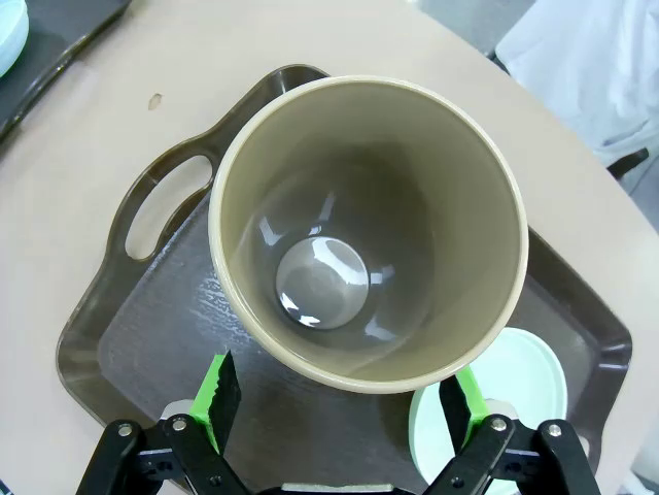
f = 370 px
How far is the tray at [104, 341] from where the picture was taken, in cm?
I'd estimate 22.5 centimeters.
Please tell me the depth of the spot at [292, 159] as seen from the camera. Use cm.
I'd estimate 11.6 centimeters.
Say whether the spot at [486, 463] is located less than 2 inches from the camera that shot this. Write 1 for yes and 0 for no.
0
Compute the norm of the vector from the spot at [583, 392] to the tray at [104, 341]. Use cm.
It's about 39.1 centimeters.
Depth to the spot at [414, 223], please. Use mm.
It's roughly 137 millimeters from the lens.
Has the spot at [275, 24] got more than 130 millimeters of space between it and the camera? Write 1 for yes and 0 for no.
1
